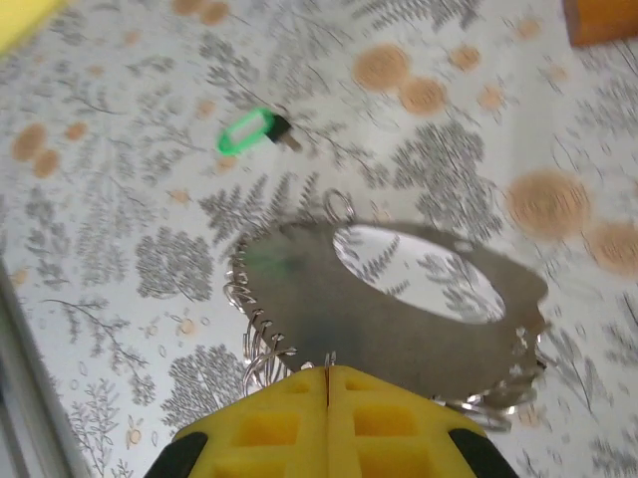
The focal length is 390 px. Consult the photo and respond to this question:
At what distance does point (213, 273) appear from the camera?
0.852 ft

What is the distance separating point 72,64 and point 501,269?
0.43 metres

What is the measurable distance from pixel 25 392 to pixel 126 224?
0.447 ft

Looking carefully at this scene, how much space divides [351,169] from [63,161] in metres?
0.26

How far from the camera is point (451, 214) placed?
0.23 meters

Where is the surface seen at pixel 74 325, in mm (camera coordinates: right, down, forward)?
(-178, 62, 277)

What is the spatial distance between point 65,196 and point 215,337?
0.641 feet

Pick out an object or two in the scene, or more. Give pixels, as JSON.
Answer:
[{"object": "keyring", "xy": [328, 310]}]

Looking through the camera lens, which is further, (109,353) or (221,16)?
(221,16)

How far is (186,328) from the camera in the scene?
25.2 centimetres

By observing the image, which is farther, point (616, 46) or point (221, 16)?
point (221, 16)

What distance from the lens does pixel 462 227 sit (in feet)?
0.74

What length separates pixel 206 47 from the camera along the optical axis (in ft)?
1.11

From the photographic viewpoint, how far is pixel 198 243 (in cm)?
27.1

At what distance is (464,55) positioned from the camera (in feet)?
0.86

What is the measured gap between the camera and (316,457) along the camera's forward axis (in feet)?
0.19

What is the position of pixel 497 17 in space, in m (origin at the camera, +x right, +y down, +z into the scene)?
(0.121, -0.152, 0.265)

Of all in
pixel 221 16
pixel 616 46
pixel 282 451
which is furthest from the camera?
pixel 221 16
